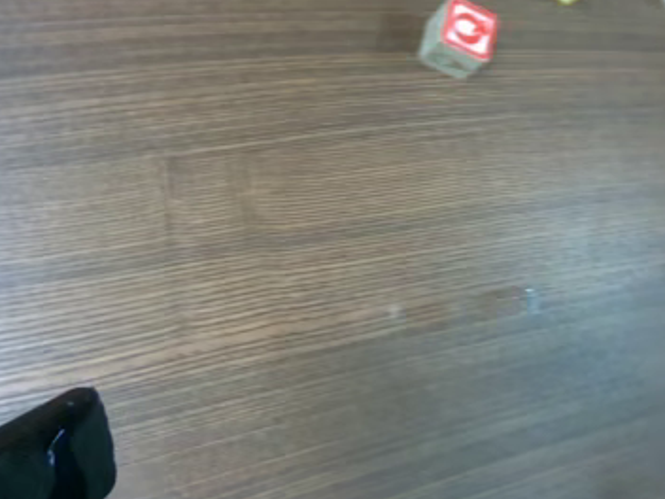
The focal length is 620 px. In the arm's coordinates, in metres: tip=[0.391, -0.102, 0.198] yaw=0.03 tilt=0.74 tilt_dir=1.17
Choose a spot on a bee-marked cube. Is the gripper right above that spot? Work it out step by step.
Bee-marked cube: at (463, 25)
Going straight down, the gripper lands at: (245, 359)
Gap right in the picture ≈ 0.099 m
Gap up in the picture ≈ 0.175 m
Picture right, in the arm's axes = (cos(yaw), sin(yaw)) = (cos(0.03), sin(0.03)) = (1.000, 0.030)
Picture up, in the arm's axes = (-sin(yaw), cos(yaw)) = (-0.030, 1.000)
Move = gap right × picture right + gap up × picture up = 0.099 × (1.000, 0.030) + 0.175 × (-0.030, 1.000) = (0.094, 0.178) m
Goal = tip + move = (0.391, -0.102) + (0.094, 0.178) = (0.485, 0.076) m
Length of the move = √(0.094² + 0.178²) = 0.201 m
Lined up (within 0.02 m)? 0.201 ≥ 0.02, so no
